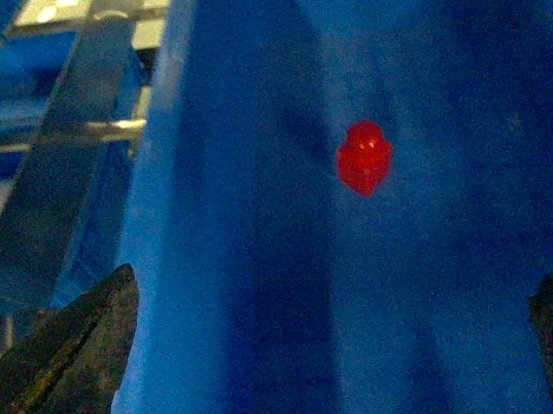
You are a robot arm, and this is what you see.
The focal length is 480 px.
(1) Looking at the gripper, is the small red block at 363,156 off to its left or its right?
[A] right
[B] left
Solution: A
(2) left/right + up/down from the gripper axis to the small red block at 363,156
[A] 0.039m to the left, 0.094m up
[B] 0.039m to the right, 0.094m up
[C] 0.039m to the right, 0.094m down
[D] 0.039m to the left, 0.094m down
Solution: C
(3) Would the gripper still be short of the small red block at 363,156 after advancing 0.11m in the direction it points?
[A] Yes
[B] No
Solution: A
